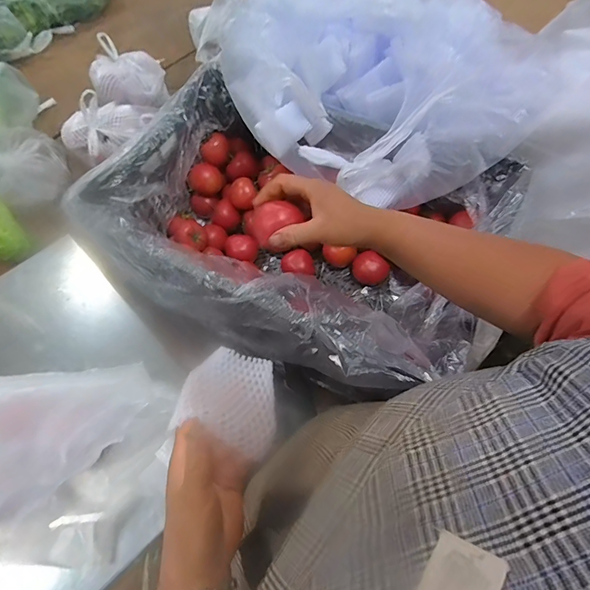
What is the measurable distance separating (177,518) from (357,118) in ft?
2.167

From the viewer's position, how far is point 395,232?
41.5 centimetres

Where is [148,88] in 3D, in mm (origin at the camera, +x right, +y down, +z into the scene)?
(-362, -510, 935)

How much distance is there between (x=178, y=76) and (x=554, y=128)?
1.056 meters

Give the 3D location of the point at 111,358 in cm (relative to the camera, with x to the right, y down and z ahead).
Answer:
(-27.8, 9.7, 57.3)

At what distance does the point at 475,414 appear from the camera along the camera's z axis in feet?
0.824

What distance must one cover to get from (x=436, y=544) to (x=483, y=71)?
69.0 centimetres

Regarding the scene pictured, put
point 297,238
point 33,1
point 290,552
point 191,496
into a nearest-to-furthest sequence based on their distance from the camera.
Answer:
point 290,552
point 191,496
point 297,238
point 33,1

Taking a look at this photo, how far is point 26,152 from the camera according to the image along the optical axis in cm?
86.4

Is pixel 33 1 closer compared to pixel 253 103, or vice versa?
pixel 253 103

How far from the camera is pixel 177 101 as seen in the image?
0.685 m

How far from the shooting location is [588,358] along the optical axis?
0.226 metres

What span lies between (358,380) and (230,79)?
530mm

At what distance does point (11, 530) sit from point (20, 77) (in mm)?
1095

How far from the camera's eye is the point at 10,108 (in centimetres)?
95.6

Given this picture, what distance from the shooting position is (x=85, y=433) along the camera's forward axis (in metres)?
0.396

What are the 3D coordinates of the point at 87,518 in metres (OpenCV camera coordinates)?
(-0.243, 0.262, 0.445)

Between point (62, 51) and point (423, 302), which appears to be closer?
point (423, 302)

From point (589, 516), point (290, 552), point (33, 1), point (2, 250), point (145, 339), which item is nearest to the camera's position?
point (589, 516)

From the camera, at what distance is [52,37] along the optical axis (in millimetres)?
1296

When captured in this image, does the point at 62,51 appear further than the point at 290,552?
Yes

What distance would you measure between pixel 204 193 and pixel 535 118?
0.611 m

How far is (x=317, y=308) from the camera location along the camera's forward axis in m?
0.472
